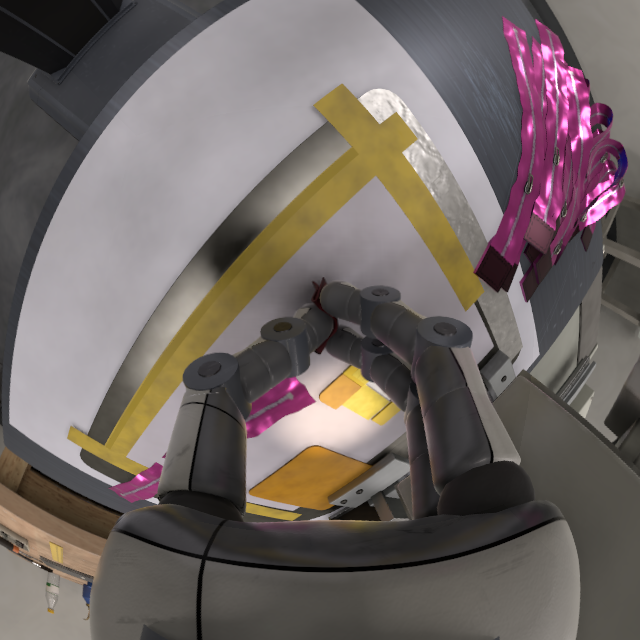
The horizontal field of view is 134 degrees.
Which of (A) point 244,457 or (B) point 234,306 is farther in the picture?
(B) point 234,306

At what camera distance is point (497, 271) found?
0.17 m

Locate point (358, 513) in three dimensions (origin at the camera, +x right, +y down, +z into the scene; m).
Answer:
(0.046, 0.233, 0.269)

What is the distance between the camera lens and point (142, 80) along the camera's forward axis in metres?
0.07

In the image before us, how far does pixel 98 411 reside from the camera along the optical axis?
13.6cm

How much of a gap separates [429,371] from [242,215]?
0.10 metres

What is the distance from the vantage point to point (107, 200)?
92 mm

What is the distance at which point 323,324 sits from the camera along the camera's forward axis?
0.12 meters

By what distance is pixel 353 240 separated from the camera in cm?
13.4

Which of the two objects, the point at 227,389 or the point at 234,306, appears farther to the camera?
the point at 234,306

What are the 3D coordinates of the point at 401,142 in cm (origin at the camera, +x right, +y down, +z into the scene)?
(4.2, -9.1, 11.6)

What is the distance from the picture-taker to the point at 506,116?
0.391 feet

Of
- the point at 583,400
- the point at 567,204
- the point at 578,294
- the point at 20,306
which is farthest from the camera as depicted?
the point at 583,400

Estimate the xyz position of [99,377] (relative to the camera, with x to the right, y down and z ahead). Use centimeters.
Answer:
(-13.7, 3.6, 12.8)

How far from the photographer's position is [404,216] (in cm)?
13.5

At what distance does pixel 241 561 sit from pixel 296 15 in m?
0.18

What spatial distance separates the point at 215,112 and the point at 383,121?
81mm

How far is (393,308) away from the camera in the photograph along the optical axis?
91mm

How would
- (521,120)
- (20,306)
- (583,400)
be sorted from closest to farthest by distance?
(20,306) < (521,120) < (583,400)

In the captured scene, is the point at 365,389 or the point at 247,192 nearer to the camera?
the point at 247,192

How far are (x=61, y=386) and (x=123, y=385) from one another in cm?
5.6

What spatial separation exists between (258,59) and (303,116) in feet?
0.12

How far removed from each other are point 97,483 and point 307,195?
0.31 m
